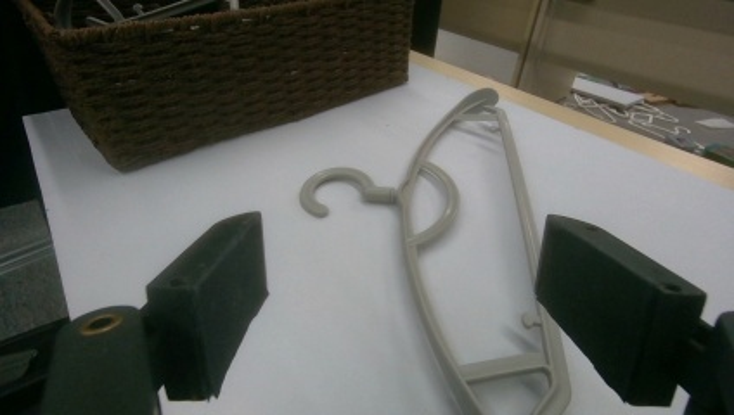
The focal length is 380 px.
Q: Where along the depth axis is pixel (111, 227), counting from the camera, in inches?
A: 11.5in
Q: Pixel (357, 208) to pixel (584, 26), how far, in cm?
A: 163.9cm
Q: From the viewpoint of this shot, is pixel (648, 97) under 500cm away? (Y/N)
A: Y
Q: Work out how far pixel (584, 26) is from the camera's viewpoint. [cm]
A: 149.1cm
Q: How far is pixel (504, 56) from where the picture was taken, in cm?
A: 181.1cm
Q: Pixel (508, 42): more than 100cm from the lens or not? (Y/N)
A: Y
